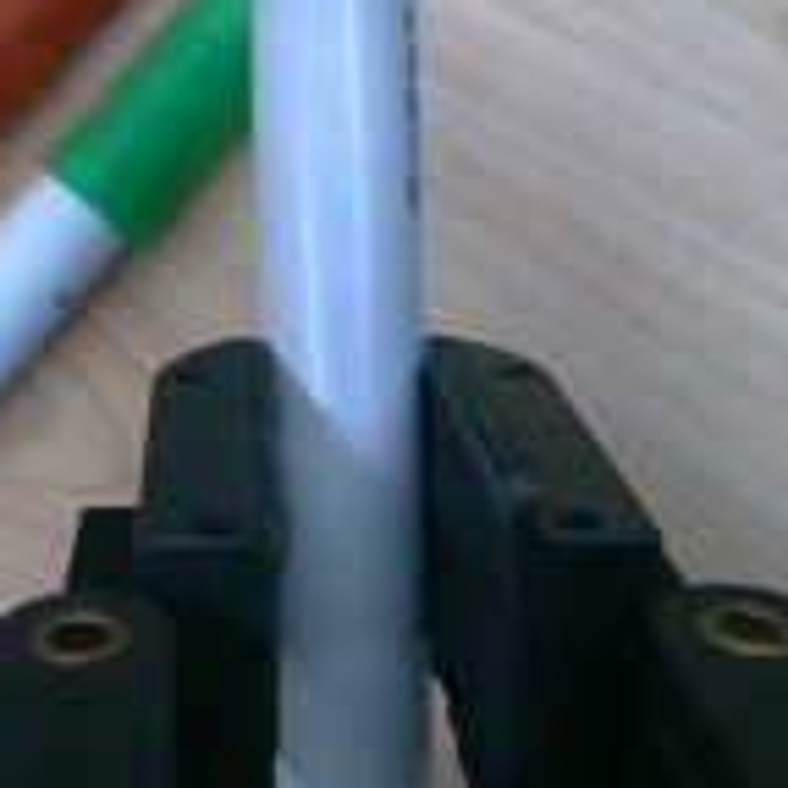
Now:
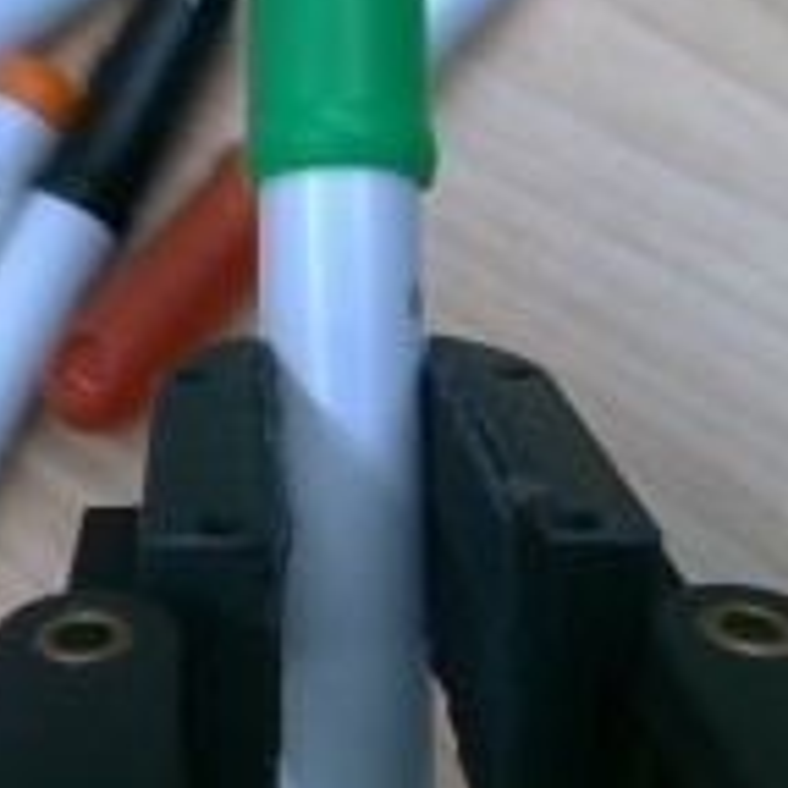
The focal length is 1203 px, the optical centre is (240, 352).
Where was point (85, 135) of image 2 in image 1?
out of view
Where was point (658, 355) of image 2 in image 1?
[510, 104]
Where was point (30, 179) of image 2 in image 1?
out of view
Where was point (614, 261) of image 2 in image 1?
[464, 9]
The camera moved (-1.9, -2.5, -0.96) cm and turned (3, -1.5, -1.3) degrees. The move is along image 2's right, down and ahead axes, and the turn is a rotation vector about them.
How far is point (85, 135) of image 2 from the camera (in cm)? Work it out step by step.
In image 1: out of view, so can't triangulate
Depth ≈ 17.6 cm
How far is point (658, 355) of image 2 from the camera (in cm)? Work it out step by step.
In image 1: (510, 104)
Lens distortion: small
Corrected for the turn = (510, 104) rotated by (-3, 1.5, 1.3) degrees = (545, 174)
Parallax in y = 174 − 355 = -181 px
Pixels from centre = 174 − 352 = -178 px
Depth = (focal length × move down − pixels from centre × move ahead) / parallax = (1203 × (-2.5) − (-178) × (-0.96)) / (-181) = (-3007.5 − 170.88) / (-181) = -3178.38 / (-181) = 17.6 cm
